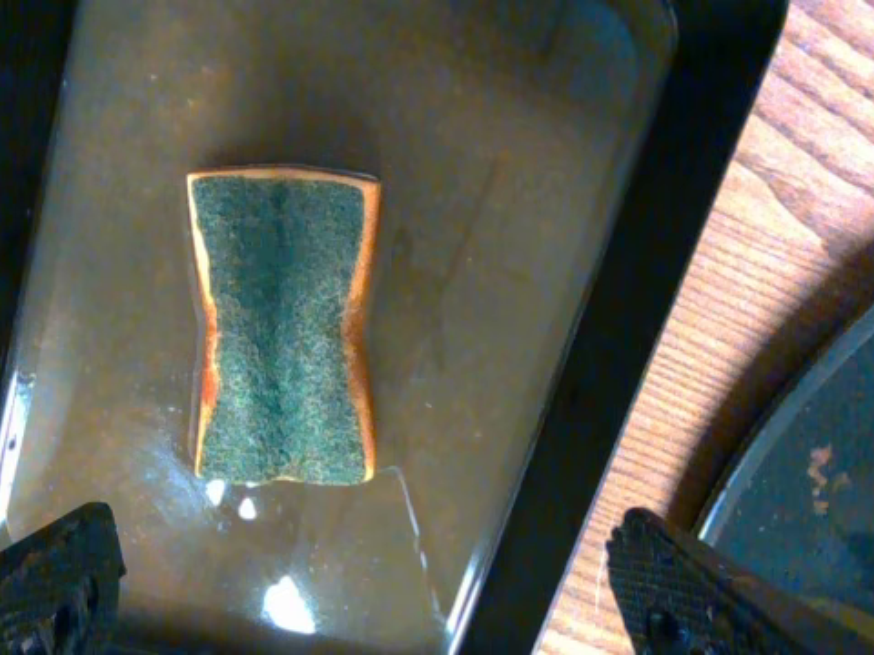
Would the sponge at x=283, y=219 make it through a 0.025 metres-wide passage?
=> No
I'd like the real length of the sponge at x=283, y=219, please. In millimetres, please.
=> ~91 millimetres
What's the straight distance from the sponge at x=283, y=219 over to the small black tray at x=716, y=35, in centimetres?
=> ~13.2 centimetres
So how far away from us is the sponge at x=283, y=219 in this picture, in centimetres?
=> ~16.3 centimetres
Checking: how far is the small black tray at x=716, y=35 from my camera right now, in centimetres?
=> ~16.4 centimetres
